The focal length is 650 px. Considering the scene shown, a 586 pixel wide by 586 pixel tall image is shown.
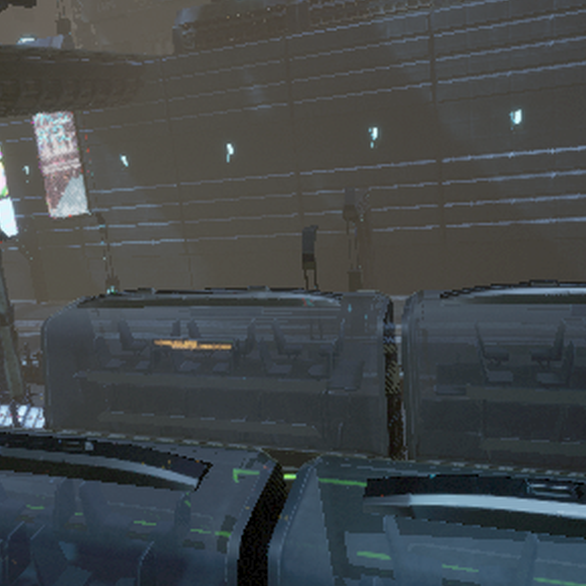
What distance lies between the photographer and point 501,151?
2823 centimetres

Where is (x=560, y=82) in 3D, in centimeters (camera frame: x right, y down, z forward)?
(998, -823, 2663)

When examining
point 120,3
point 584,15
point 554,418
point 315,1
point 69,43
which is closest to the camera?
point 554,418

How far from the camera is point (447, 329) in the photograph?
85.5ft

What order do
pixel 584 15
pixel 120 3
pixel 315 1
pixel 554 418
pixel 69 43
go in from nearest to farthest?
pixel 554 418 < pixel 584 15 < pixel 315 1 < pixel 69 43 < pixel 120 3

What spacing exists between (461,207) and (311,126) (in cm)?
727

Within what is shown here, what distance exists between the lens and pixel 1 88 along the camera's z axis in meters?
19.6

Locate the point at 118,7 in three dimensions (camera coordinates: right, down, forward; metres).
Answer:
(-11.49, -18.90, 40.18)

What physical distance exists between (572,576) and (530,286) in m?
5.85

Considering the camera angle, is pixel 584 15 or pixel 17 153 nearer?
pixel 584 15

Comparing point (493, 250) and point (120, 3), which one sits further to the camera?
point (120, 3)

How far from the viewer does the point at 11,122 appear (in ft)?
106

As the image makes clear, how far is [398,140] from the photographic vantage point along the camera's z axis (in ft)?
94.3

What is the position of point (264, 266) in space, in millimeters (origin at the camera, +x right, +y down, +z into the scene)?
(-1570, -1389, 31813)

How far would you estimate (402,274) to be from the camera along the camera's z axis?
100 ft

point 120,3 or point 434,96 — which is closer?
point 434,96

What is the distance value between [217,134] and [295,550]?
2518 cm

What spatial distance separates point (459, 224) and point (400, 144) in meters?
4.19

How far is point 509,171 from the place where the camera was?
91.9 ft

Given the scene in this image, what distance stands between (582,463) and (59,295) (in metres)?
28.1

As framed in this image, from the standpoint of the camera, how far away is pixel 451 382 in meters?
14.3

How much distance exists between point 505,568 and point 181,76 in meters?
26.4

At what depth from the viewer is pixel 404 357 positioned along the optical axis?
13.1 meters
